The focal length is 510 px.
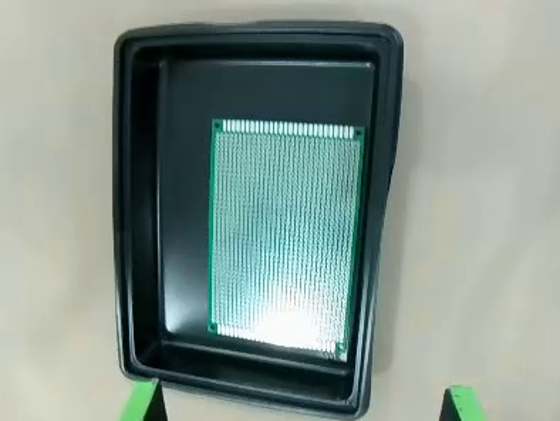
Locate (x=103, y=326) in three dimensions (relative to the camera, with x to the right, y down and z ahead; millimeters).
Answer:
(-114, 72, 306)

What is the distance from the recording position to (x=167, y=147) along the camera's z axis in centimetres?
27.3

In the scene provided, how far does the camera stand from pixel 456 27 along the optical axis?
0.743 feet

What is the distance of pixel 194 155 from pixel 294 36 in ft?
0.284

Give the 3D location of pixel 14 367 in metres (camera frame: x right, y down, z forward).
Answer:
(-0.203, 0.115, 0.337)

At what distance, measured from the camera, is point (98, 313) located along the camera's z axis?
0.305 metres

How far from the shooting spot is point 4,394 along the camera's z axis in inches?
13.63

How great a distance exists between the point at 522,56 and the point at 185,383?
0.797 feet

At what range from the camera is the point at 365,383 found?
0.235 meters

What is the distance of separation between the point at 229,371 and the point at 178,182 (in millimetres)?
107

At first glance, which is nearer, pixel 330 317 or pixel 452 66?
pixel 452 66

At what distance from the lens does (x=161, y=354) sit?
0.919ft

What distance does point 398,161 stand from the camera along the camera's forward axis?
244 mm

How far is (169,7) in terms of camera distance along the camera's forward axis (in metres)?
0.262

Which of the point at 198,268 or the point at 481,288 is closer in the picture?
the point at 481,288

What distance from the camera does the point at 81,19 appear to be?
277mm

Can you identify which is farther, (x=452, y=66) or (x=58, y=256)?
(x=58, y=256)

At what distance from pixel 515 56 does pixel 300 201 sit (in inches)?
5.14

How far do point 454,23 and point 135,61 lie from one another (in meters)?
0.158

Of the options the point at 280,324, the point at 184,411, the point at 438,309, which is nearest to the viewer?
the point at 438,309

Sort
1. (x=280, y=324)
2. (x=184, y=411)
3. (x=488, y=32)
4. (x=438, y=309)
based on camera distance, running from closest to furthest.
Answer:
1. (x=488, y=32)
2. (x=438, y=309)
3. (x=280, y=324)
4. (x=184, y=411)

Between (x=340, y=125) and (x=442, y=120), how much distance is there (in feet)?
0.165

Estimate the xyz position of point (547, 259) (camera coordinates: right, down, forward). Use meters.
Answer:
(0.135, 0.023, 0.231)
